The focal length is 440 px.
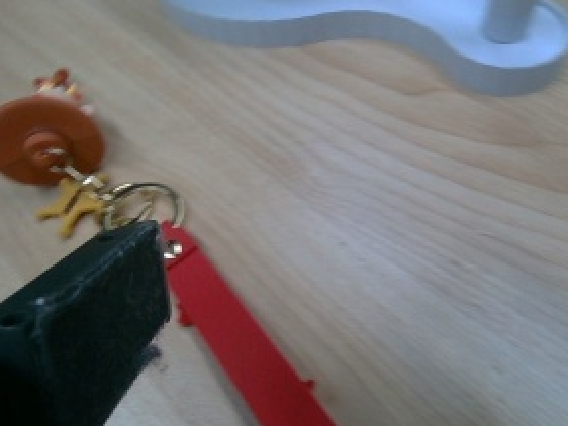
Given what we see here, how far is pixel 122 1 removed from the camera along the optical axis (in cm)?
27.1

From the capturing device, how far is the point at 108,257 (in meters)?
0.077

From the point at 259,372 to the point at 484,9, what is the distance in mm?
188

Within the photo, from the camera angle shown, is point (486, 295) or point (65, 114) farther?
point (65, 114)

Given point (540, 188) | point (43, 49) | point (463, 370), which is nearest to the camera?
point (463, 370)

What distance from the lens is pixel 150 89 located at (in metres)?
0.224

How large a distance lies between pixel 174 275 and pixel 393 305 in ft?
0.248

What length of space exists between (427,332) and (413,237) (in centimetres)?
3.5

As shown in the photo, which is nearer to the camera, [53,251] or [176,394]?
[176,394]

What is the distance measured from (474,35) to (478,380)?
148mm

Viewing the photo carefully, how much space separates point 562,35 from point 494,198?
3.44 inches

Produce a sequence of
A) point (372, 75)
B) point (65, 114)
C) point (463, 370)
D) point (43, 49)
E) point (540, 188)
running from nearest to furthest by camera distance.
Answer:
1. point (463, 370)
2. point (540, 188)
3. point (65, 114)
4. point (372, 75)
5. point (43, 49)

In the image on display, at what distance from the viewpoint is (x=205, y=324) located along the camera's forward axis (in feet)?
0.473

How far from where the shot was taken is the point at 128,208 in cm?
18.5

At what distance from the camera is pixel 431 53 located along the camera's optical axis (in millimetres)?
199

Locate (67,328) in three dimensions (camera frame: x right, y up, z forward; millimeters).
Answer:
(-30, -16, 66)

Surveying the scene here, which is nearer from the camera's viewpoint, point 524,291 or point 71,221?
point 524,291

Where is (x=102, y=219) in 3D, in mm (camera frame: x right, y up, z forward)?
(-70, -3, 183)

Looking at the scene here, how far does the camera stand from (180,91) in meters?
0.219

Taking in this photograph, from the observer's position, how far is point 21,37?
0.268m

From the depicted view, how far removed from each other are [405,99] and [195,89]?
10.0 centimetres

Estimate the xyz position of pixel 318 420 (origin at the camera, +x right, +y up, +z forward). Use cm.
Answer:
(1.0, -5.7, 11.9)

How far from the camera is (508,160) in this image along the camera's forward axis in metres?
0.164
